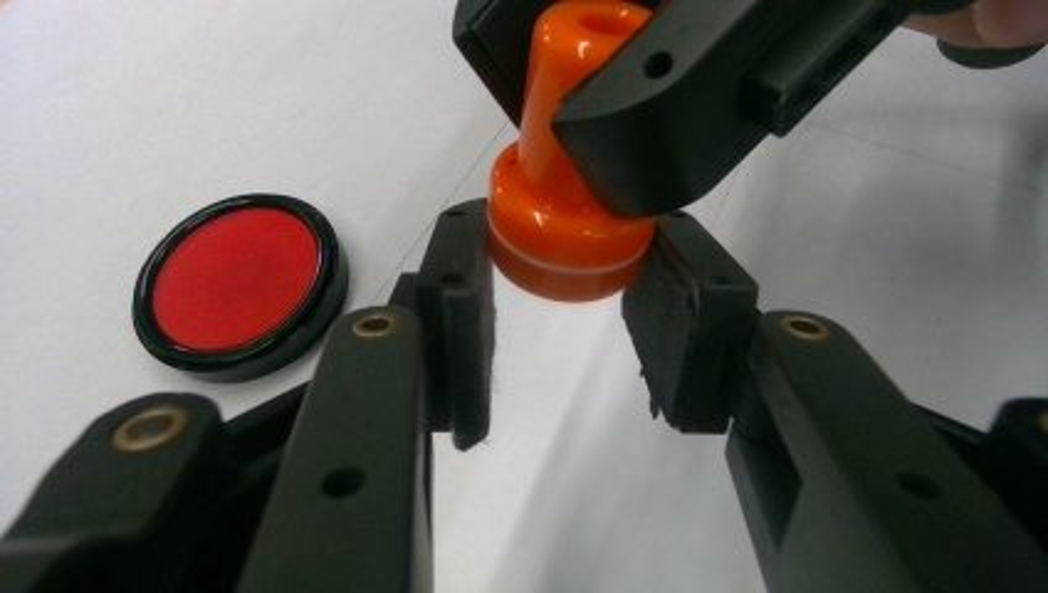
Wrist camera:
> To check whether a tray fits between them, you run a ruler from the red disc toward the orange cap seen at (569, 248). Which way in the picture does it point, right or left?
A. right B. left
A. right
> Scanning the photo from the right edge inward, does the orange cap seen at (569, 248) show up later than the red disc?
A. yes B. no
B. no
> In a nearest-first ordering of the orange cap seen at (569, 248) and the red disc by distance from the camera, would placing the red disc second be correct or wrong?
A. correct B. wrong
A. correct
